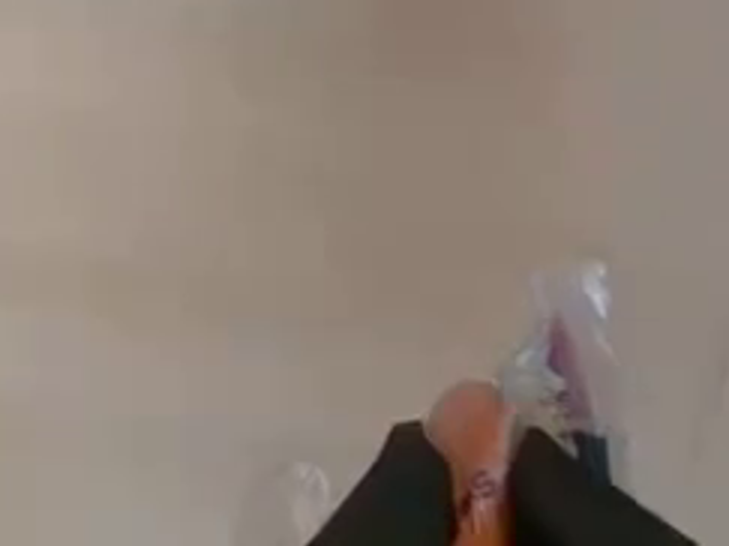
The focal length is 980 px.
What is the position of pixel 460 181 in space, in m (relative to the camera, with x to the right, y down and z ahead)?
(0.014, -0.013, 0.138)

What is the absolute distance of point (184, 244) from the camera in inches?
5.57

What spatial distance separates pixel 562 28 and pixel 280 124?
0.132ft

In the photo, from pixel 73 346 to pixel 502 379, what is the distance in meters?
0.066

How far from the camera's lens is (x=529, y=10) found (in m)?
0.129

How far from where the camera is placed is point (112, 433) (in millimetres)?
153

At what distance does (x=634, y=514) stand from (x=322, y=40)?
3.02 inches

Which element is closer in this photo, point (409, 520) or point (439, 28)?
point (409, 520)

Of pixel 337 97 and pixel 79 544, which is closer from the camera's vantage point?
pixel 337 97

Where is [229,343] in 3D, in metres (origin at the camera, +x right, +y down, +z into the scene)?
(-0.020, 0.011, 0.148)

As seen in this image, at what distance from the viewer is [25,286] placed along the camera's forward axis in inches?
5.67

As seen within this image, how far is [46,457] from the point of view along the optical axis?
0.155 m

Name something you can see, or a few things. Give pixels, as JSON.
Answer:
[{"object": "pink-orange core", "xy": [460, 415]}]

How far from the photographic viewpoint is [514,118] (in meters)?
0.134

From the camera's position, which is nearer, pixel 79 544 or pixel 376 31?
pixel 376 31

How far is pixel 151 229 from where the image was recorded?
14.1 centimetres

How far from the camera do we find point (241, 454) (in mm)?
155

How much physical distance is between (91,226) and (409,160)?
0.047 m
